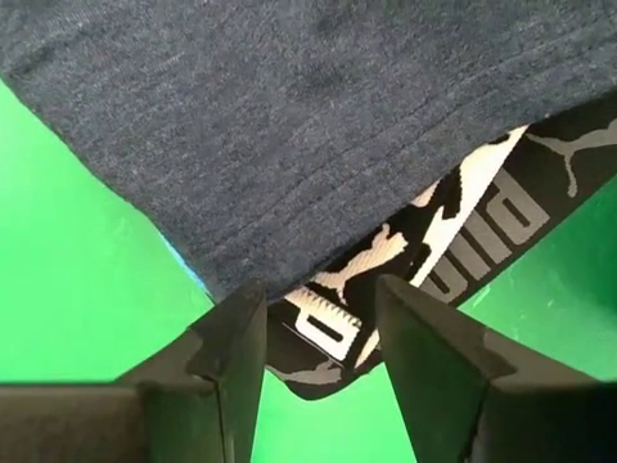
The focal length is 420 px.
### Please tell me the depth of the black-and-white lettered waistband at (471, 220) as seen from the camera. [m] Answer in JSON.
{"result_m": 0.141}

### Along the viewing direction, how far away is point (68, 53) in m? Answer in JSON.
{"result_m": 0.105}

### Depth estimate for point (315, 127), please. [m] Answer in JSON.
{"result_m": 0.119}

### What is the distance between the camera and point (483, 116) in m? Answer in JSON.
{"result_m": 0.120}

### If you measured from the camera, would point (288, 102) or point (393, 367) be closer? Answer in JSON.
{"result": "point (393, 367)"}

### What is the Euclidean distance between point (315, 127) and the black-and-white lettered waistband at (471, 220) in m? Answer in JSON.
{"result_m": 0.061}

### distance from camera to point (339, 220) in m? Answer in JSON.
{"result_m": 0.123}

